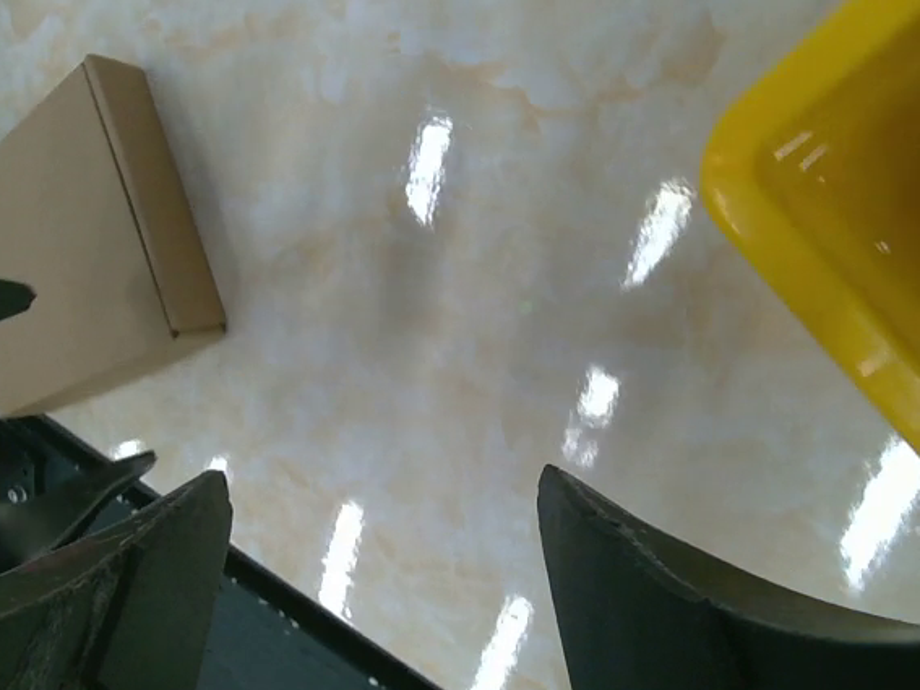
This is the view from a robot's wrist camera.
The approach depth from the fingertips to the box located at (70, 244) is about 18 centimeters.
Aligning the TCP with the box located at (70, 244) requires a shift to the left.
